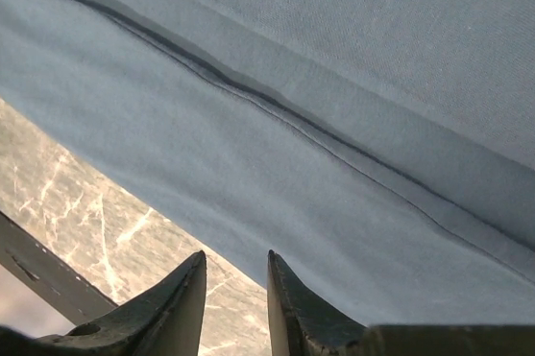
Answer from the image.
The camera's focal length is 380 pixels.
How far to the left or right of where the gripper is pointing is the blue-grey cloth at (352, 130)? In cm, please. -> 5.1 centimetres right
Would the hand remain short of the blue-grey cloth at (352, 130) following a 11 centimetres forward move along its axis? -> Nope
